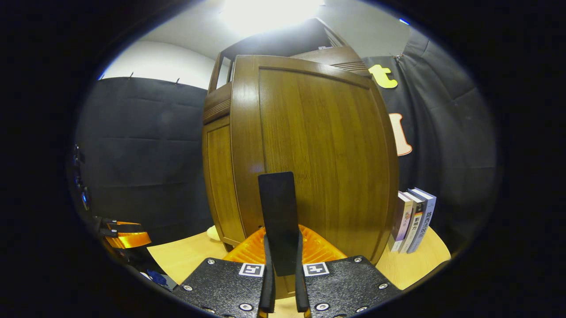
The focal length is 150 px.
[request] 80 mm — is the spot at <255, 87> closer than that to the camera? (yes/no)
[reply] No
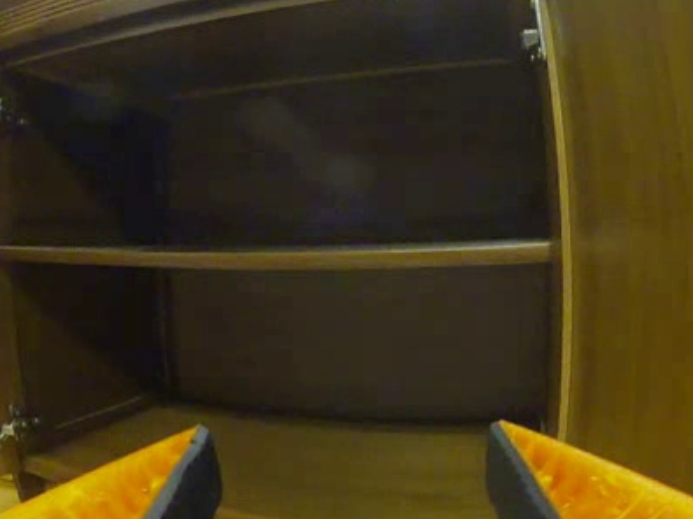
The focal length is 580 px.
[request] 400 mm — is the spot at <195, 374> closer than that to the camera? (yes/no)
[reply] No
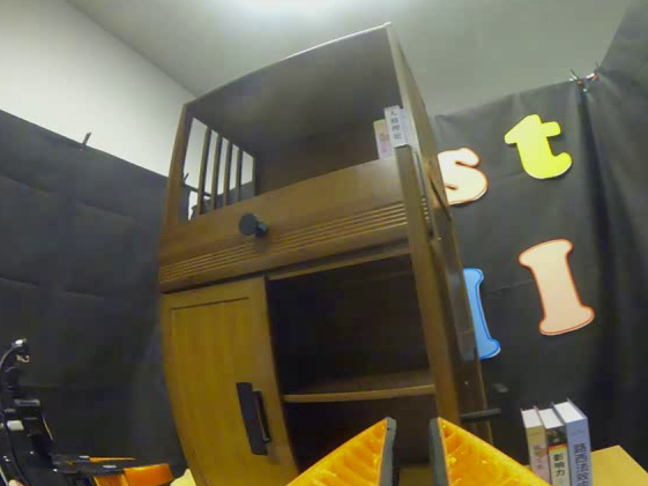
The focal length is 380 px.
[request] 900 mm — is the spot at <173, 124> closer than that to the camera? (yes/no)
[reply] No
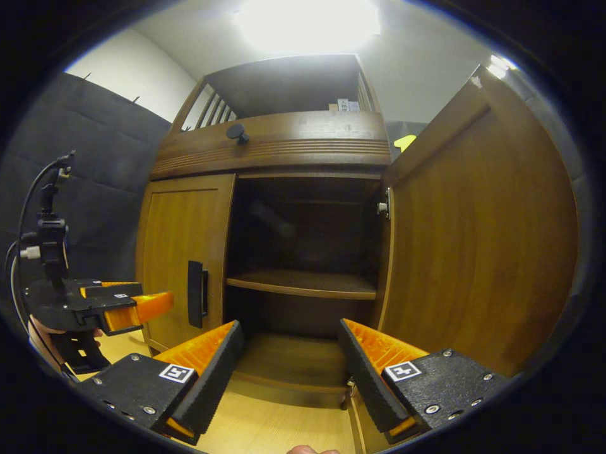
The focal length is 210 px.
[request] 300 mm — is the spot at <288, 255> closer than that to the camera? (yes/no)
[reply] No
